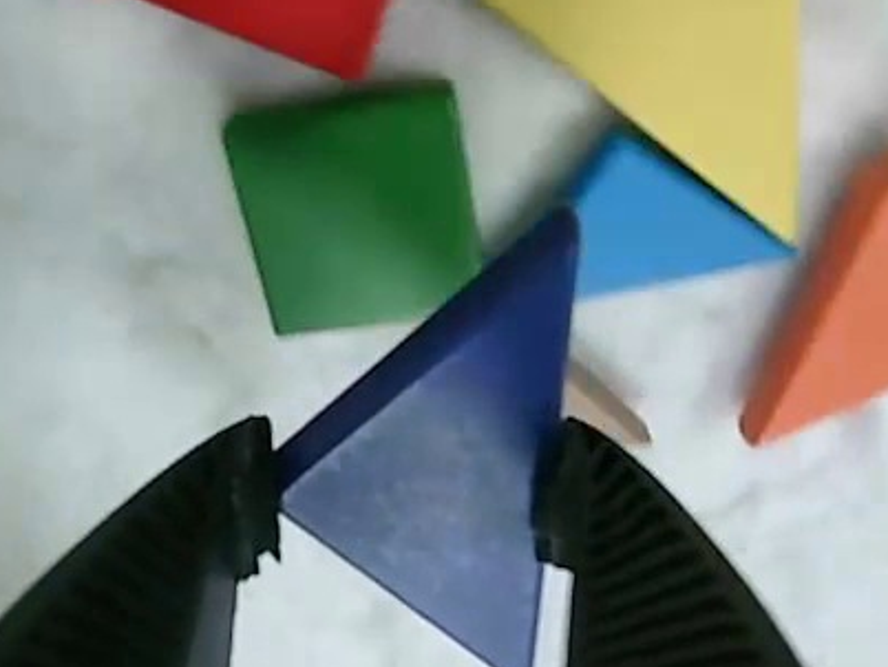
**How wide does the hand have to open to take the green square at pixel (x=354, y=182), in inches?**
I'd say 1.3 inches.

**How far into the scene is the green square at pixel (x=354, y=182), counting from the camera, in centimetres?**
The green square at pixel (x=354, y=182) sits about 14.6 centimetres away.

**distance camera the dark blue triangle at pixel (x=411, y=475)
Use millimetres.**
Around 124 millimetres.

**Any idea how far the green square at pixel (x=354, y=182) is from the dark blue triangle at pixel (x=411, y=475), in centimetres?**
About 4.6 centimetres apart.

